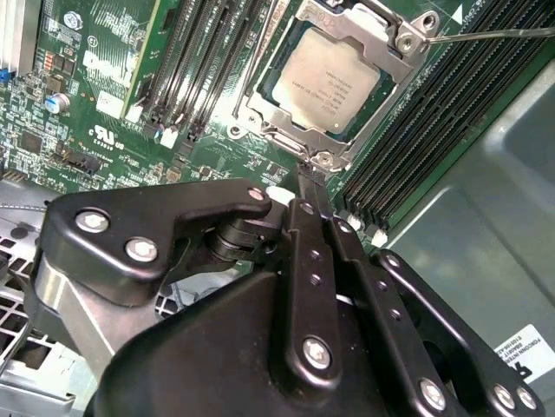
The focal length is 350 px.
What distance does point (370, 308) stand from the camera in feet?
0.289

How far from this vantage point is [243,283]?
8.5 centimetres

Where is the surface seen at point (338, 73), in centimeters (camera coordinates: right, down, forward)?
(3.0, -6.4, 16.5)

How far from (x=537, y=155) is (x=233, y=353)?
0.544 ft

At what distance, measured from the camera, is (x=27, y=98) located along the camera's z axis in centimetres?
18.5

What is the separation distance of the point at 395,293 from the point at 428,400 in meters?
0.035

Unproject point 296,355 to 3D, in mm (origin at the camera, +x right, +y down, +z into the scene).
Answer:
(4, 27, 62)

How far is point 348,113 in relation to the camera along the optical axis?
0.577 feet

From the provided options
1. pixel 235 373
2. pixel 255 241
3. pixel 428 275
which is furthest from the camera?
pixel 428 275

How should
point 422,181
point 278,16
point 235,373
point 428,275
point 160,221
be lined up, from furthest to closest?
1. point 422,181
2. point 428,275
3. point 278,16
4. point 160,221
5. point 235,373

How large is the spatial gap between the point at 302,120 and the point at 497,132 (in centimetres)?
10.5

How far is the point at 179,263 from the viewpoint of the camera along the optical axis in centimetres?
9.9

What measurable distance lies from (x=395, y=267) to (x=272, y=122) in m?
0.099

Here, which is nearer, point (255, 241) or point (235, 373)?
point (235, 373)

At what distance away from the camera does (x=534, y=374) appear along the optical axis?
0.381 feet

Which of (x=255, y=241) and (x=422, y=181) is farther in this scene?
(x=422, y=181)

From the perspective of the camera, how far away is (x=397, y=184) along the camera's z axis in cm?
20.4

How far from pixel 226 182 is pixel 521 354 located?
122mm

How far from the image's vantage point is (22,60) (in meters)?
0.167

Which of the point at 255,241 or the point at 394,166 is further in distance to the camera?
the point at 394,166

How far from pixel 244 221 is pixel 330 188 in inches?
4.33

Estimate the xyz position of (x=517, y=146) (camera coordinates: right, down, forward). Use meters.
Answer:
(0.120, -0.029, 0.169)

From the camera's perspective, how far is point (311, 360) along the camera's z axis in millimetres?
63
